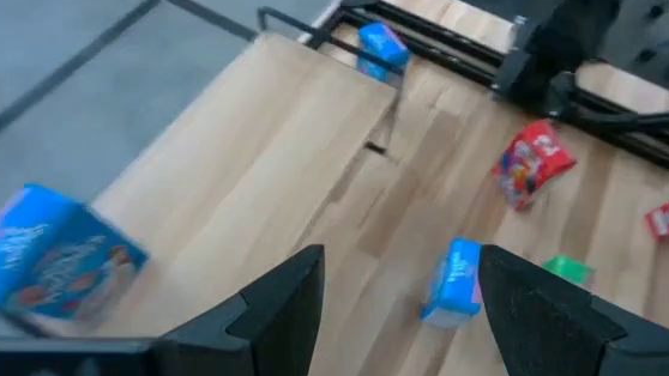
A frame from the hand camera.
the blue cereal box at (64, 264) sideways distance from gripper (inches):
8.9 to the left
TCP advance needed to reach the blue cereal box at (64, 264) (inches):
5.5
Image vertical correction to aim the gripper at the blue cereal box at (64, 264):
down
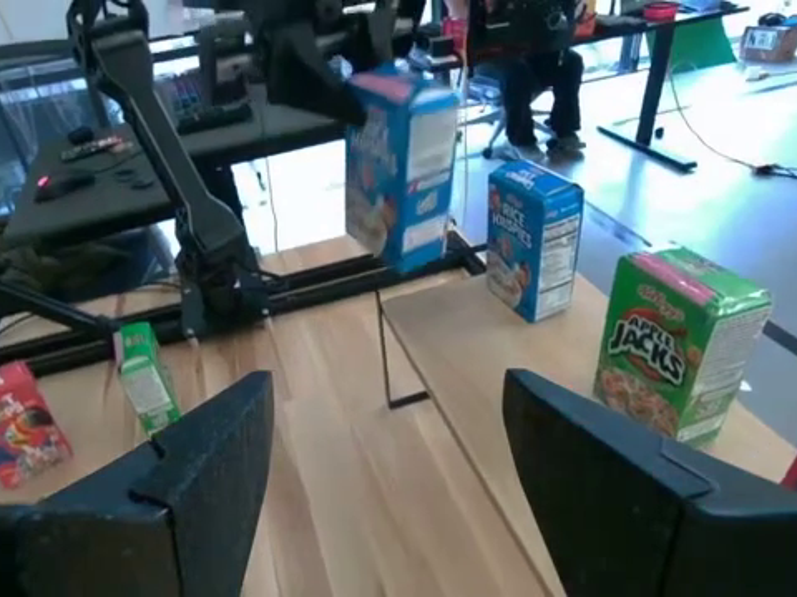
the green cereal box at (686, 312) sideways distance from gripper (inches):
7.2 to the right
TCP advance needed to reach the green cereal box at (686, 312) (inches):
7.3
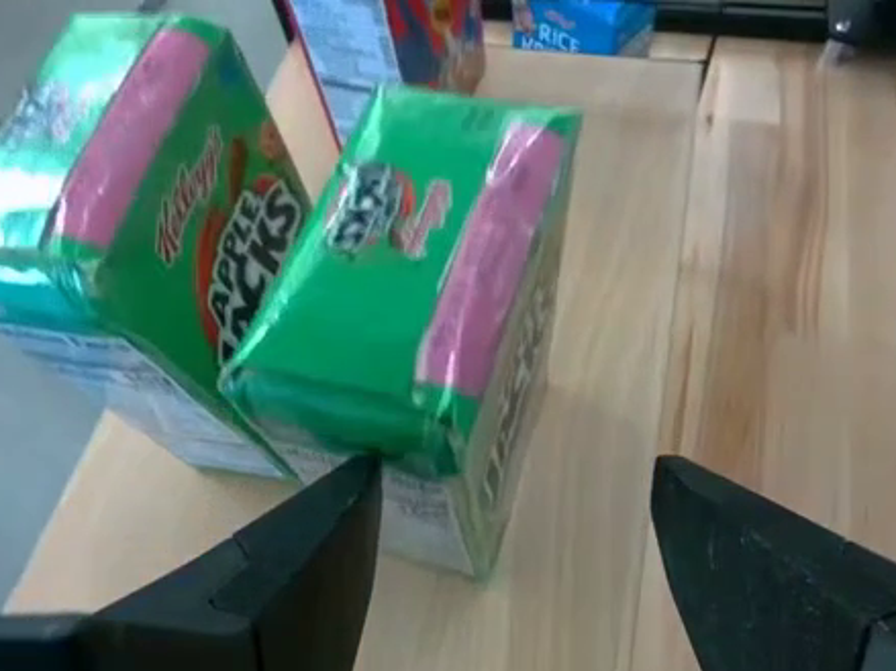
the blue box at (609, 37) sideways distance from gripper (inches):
2.6 to the right
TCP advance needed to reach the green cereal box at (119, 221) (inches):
1.1
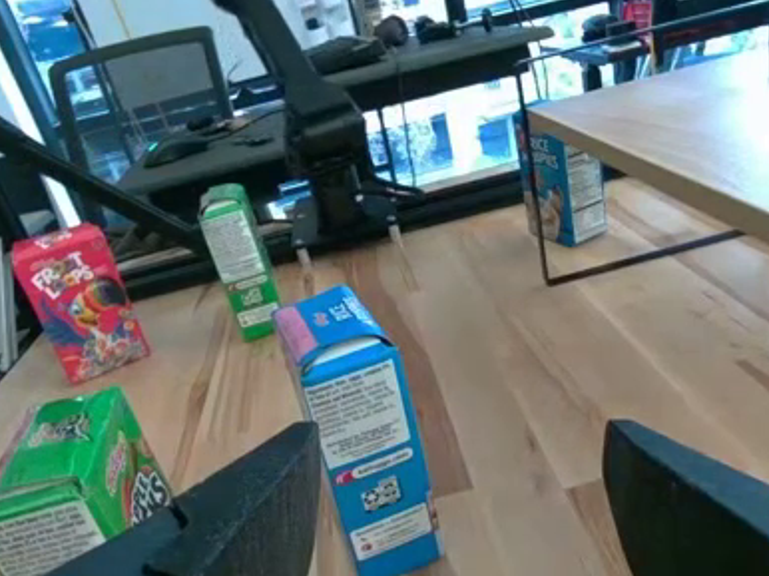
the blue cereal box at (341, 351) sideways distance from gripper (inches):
1.5 to the left
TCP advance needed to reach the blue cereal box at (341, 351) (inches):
5.5
